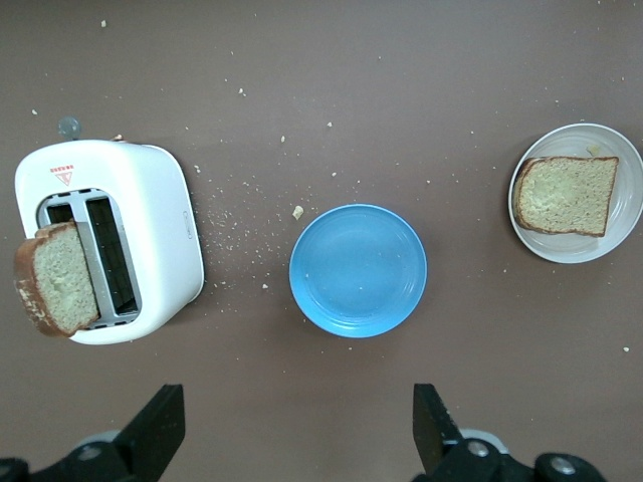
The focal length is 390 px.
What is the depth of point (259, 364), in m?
0.607
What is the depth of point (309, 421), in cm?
62.6
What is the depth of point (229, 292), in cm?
58.6
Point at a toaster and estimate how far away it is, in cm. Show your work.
Pixel: (124, 193)
Edge pixels: (89, 139), (135, 338)
Apparent size = √((135 − 89)² + (338 − 139)²) = 204 px
True size ≈ 21.5 cm
Depth = focal length × true size / apparent size = 390 × 21.5 / 204 = 41.1 cm
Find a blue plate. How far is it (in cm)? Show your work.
Pixel: (358, 261)
Edge pixels: (310, 319), (406, 223)
Apparent size = √((406 − 310)² + (319 − 223)²) = 136 px
True size ≈ 19.7 cm
Depth = focal length × true size / apparent size = 390 × 19.7 / 136 = 56.5 cm
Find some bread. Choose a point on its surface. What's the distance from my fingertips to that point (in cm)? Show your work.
Where the fingertips would meet: at (300, 392), depth ≈ 16.4 cm
Bread: at (54, 288), depth ≈ 36.6 cm
Forward = object depth − fingertip depth = 36.6 − 16.4 = 20.2 cm
Right of the fingertips ≈ -24.6 cm
Down from the fingertips ≈ -2.1 cm
Distance = √(forward² + right² + down²) = √(20.2² + (-24.6)² + (-2.1)²) = 31.9 cm
